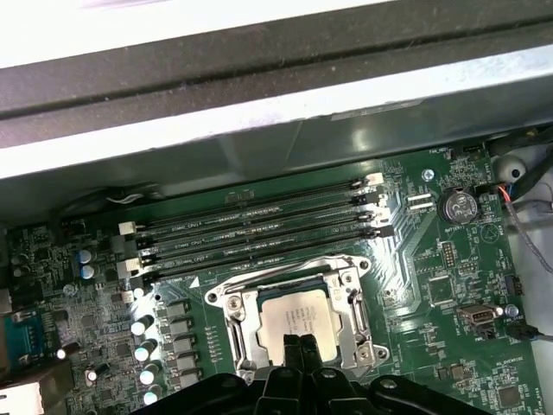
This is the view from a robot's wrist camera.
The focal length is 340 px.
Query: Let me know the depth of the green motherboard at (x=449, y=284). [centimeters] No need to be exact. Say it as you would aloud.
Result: Twenty-one centimetres.
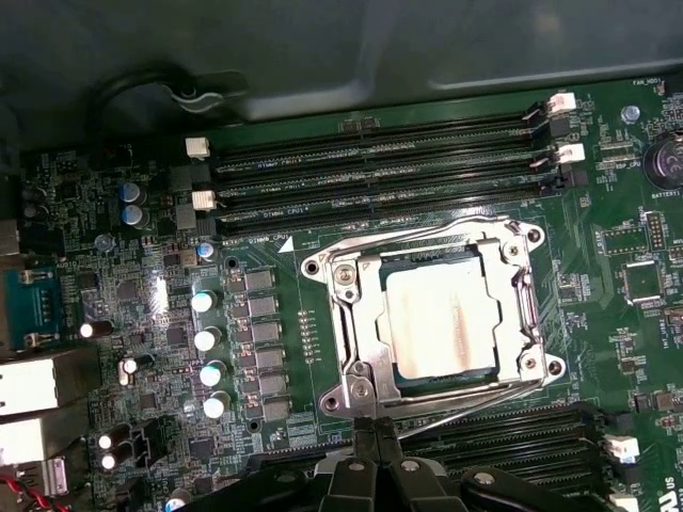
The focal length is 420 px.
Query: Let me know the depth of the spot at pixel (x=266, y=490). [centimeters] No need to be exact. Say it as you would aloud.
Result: Ten centimetres.
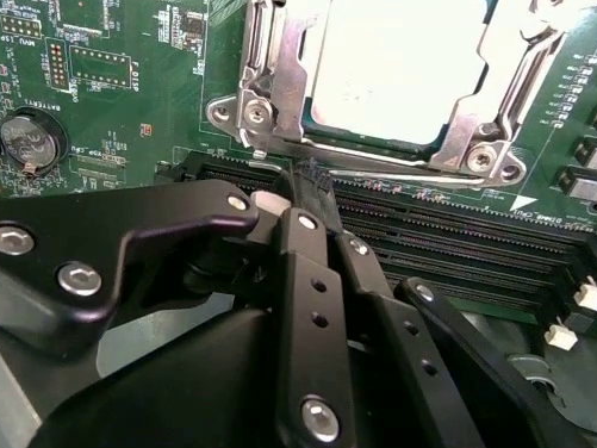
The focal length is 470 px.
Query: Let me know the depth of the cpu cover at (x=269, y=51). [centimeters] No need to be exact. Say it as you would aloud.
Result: Thirteen centimetres.
